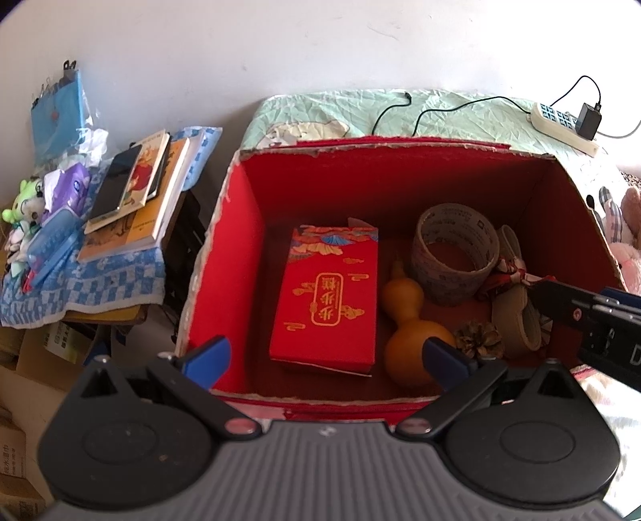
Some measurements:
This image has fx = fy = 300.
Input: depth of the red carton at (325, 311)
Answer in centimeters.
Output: About 23.4 cm
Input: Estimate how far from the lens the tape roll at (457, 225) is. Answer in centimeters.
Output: About 28.6 cm
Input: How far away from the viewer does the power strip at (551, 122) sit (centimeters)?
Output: About 41.5 cm
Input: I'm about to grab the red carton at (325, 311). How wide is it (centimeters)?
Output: About 7.9 cm
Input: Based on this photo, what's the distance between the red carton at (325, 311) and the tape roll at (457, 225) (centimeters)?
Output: About 16.4 cm
